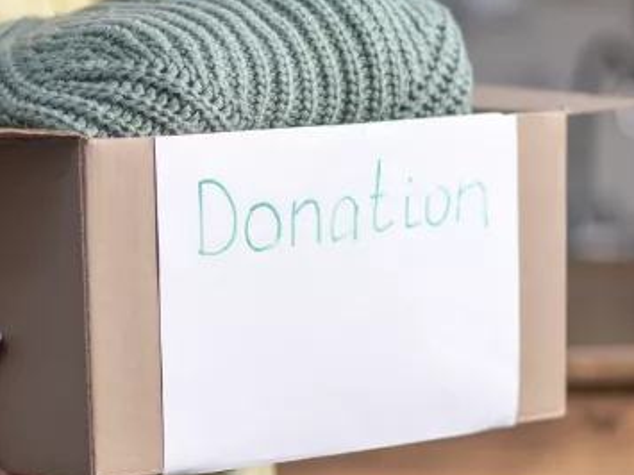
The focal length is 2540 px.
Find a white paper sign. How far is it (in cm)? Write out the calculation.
Pixel: (338, 290)
Edge pixels: (163, 368), (517, 204)
Apparent size = √((517 − 163)² + (368 − 204)²) = 390 px
Physical size ≈ 29.0 cm
Distance = focal length × physical size / apparent size = 2540 × 29.0 / 390 = 188.9 cm
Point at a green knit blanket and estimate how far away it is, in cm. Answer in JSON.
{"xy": [206, 59], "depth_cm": 183.0}
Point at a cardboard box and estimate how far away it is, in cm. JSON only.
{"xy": [227, 281], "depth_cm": 182.9}
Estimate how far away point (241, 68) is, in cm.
184.2
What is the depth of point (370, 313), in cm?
190.6
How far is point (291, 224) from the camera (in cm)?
185.1
